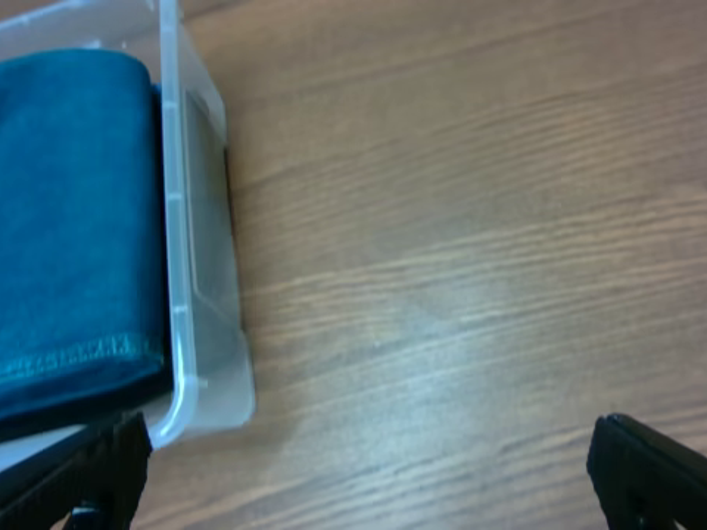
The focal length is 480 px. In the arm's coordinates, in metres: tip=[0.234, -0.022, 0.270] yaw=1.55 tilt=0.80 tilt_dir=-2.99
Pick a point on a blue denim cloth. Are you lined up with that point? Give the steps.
Blue denim cloth: pixel (34, 262)
Spot straight below the gripper: (433, 440)
Error right in the image: about -0.262 m
Error up in the image: about 0.112 m
Image right, in the arm's axes = (cos(yaw), sin(yaw)) = (cos(1.55), sin(1.55)) = (0.021, 1.000)
Image up, in the arm's axes = (-sin(yaw), cos(yaw)) = (-1.000, 0.021)
Move = error right * image right + error up * image up = -0.262 * (0.021, 1.000) + 0.112 * (-1.000, 0.021) = (-0.118, -0.260) m
Goal = tip + move = (0.234, -0.022) + (-0.118, -0.260) = (0.116, -0.282) m
Distance to move = sqrt((-0.118)^2 + (-0.260)^2) = 0.286 m
Lined up (within 0.02 m)? 0.286 >= 0.02, so no
